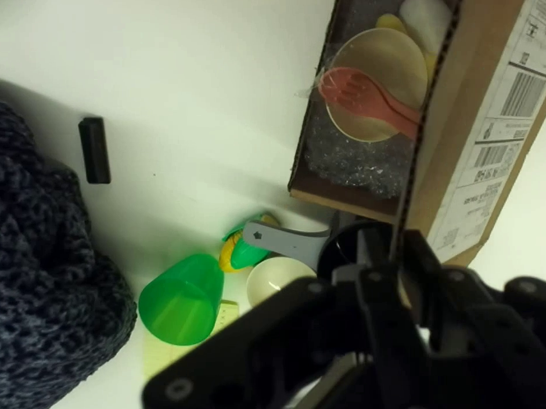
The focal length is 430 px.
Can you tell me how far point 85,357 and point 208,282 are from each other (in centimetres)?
12.6

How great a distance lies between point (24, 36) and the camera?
0.447 meters

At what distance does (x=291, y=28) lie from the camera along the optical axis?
15.58 inches

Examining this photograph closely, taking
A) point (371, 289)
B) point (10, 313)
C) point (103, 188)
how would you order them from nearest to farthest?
point (371, 289) < point (10, 313) < point (103, 188)

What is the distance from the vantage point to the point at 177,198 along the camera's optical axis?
18.79 inches

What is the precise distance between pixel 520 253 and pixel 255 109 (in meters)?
0.310

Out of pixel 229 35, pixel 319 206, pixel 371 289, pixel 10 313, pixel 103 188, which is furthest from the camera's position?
pixel 103 188

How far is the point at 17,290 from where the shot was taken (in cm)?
34.4

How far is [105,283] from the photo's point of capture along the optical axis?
1.417 ft

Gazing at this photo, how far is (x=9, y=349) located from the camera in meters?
0.350

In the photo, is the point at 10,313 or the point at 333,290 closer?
the point at 333,290

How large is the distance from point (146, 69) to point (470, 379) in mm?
421

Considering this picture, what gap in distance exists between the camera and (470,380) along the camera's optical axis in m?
0.086

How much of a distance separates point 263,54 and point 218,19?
2.06 inches

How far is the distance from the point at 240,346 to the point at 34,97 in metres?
0.463

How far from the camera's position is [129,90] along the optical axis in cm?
44.5

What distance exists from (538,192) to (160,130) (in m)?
0.385

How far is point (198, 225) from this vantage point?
0.484 meters

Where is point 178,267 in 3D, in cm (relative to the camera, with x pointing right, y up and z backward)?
(-9.8, -6.5, -45.3)

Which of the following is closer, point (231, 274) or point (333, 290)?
point (333, 290)

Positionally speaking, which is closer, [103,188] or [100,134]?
[100,134]

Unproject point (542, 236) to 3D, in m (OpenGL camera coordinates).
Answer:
(0.274, -0.033, -0.412)

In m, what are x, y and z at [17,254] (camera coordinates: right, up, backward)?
(-0.198, -0.039, -0.351)
